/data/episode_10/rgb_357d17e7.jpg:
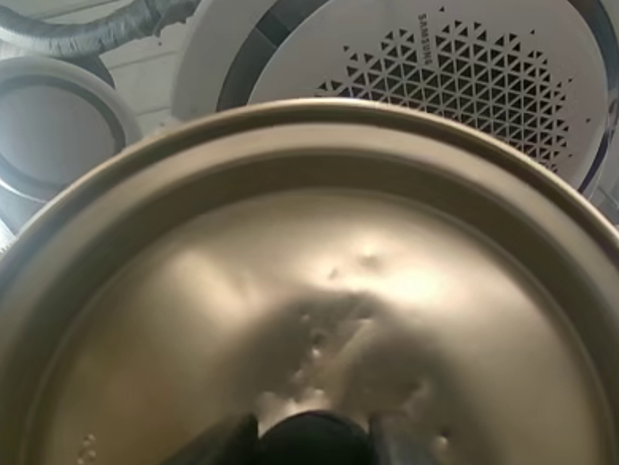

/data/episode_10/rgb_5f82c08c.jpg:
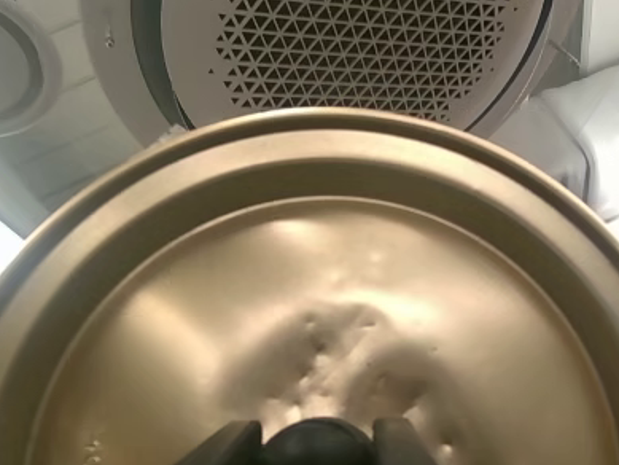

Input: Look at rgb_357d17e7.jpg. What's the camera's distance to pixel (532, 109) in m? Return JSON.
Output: {"answer_m": 1.23}
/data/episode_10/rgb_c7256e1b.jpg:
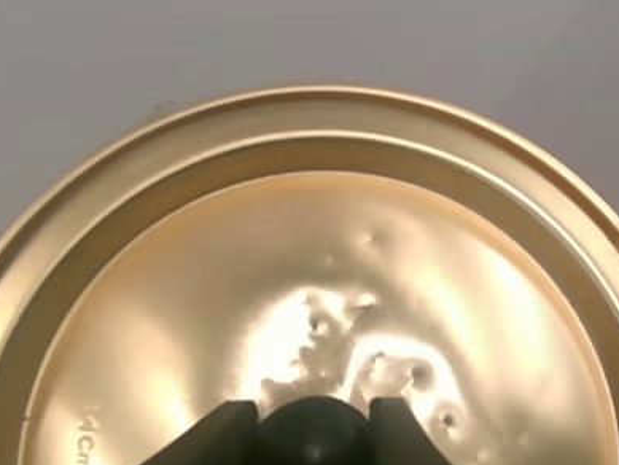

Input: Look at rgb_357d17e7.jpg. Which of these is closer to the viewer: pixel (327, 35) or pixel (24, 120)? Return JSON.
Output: {"answer": "pixel (327, 35)"}
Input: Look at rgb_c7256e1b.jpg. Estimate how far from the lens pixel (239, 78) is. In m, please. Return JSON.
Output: {"answer_m": 0.31}
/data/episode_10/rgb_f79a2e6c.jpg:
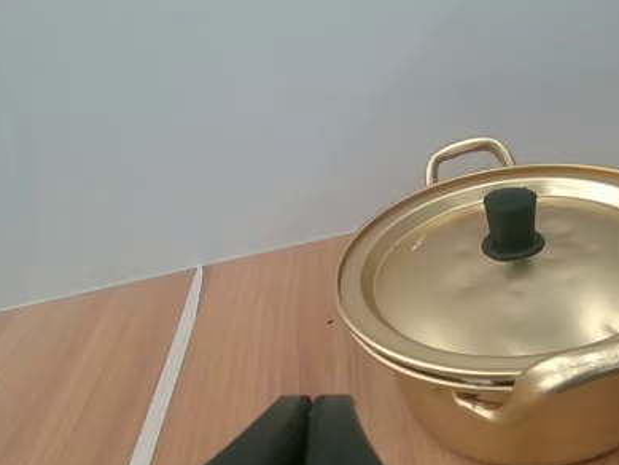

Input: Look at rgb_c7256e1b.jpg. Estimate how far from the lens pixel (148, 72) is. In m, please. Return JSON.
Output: {"answer_m": 0.29}
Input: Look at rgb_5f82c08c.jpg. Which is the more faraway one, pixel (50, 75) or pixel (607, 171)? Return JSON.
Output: {"answer": "pixel (607, 171)"}
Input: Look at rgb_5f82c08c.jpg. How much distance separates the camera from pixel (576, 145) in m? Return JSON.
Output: {"answer_m": 2.08}
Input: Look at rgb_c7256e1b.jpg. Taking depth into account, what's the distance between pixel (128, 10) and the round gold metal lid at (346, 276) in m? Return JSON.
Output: {"answer_m": 0.18}
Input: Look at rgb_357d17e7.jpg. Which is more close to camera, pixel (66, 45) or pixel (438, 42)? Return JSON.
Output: {"answer": "pixel (438, 42)"}
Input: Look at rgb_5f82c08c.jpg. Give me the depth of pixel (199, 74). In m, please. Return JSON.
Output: {"answer_m": 1.21}
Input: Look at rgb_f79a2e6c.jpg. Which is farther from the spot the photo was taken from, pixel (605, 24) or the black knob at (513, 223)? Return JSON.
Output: {"answer": "pixel (605, 24)"}
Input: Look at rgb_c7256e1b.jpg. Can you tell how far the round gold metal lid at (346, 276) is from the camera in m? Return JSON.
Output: {"answer_m": 0.15}
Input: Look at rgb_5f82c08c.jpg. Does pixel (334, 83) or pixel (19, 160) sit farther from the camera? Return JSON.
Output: {"answer": "pixel (19, 160)"}
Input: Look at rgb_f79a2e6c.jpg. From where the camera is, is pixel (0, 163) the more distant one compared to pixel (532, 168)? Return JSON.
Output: {"answer": true}
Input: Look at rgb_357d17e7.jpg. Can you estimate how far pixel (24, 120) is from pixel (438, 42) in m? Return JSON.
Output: {"answer_m": 0.81}
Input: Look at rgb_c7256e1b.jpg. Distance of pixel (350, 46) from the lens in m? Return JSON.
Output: {"answer_m": 0.32}
